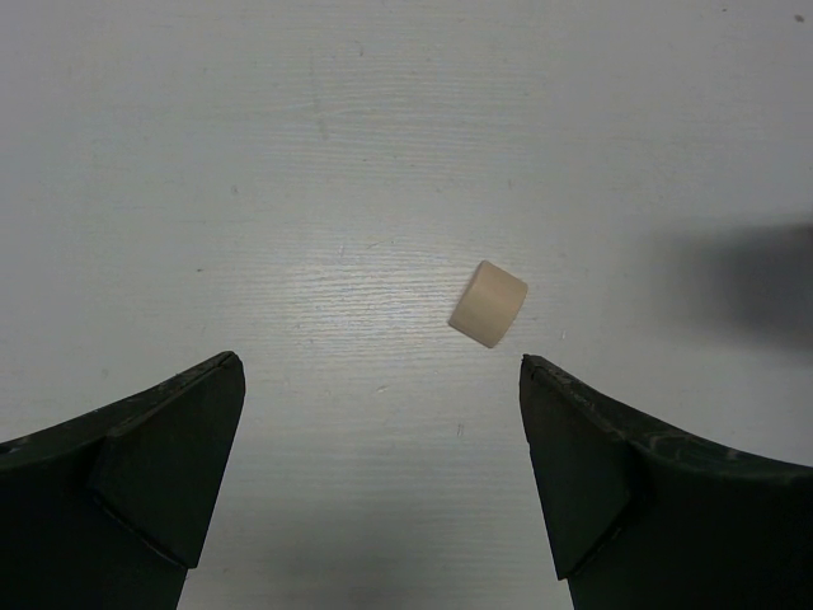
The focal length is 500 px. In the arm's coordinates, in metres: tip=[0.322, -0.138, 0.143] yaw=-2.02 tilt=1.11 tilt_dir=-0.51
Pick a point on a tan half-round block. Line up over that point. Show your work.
Tan half-round block: pixel (487, 310)
Spot straight below the gripper: (361, 393)
Gap right in the image ≈ 0.068 m
Gap up in the image ≈ 0.044 m
Image right, in the arm's axes = (cos(yaw), sin(yaw)) = (cos(-2.02), sin(-2.02)) = (-0.434, -0.901)
Image up, in the arm's axes = (-sin(yaw), cos(yaw)) = (0.901, -0.434)
Move = gap right * image right + gap up * image up = 0.068 * (-0.434, -0.901) + 0.044 * (0.901, -0.434) = (0.010, -0.080) m
New position = tip + move = (0.322, -0.138) + (0.010, -0.080) = (0.332, -0.218) m
Distance to move = sqrt(0.010^2 + (-0.080)^2) = 0.081 m
Lined up before the move (within 0.02 m)? 0.081 >= 0.02, so no
